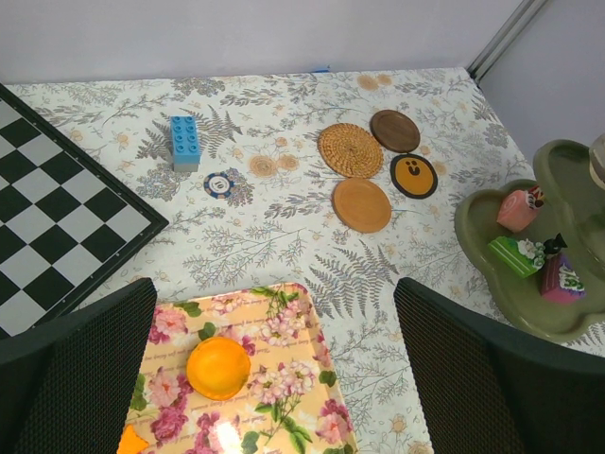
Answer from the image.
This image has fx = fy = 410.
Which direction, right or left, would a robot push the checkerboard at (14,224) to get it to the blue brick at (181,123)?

right

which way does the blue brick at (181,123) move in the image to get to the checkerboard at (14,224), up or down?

down

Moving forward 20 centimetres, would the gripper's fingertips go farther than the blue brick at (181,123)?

no

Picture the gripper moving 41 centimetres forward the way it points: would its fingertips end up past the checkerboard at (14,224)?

yes

